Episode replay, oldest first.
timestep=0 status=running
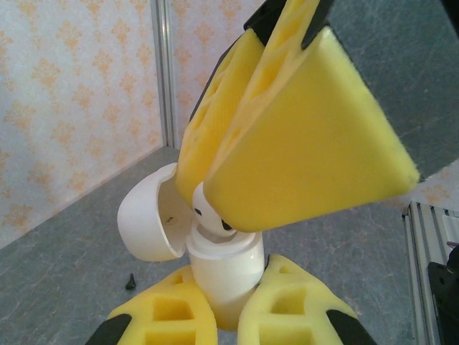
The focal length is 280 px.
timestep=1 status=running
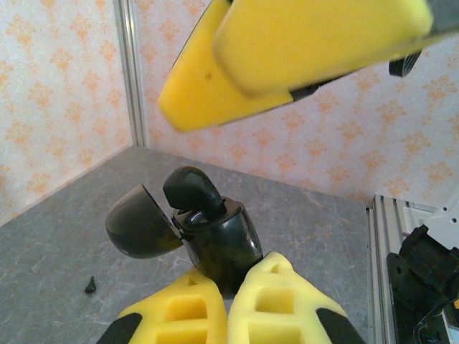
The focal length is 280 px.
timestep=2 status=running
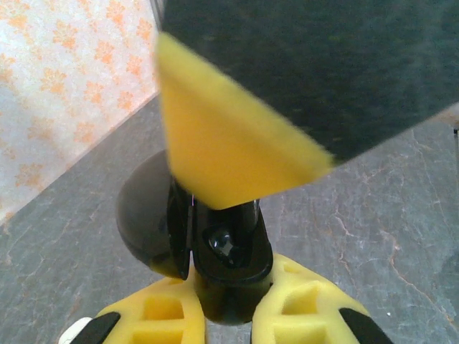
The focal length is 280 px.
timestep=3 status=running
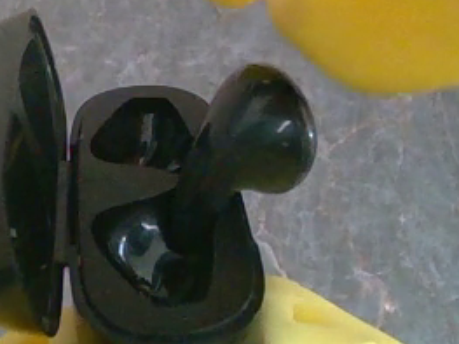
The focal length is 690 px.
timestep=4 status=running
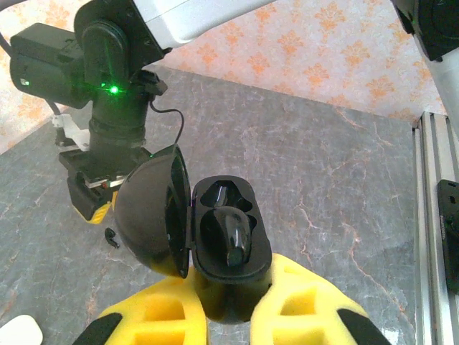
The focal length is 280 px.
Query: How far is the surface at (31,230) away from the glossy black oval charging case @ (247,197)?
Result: That's roughly 0.435 m.
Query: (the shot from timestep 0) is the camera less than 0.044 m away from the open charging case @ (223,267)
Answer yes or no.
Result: no
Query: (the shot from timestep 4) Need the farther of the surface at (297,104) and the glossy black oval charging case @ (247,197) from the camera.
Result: The surface at (297,104) is the more distant one.
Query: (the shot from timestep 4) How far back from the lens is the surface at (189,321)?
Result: Approximately 0.061 m.
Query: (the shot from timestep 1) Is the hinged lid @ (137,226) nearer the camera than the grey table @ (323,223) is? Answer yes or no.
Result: yes
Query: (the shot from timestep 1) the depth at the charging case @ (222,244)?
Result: The charging case @ (222,244) sits about 0.077 m away.
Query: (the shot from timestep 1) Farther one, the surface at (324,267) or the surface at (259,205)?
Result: The surface at (259,205) lies farther out.
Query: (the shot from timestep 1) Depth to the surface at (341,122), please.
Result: Approximately 0.684 m.
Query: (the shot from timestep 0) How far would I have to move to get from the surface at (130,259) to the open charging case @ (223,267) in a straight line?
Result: Looks like 0.506 m.
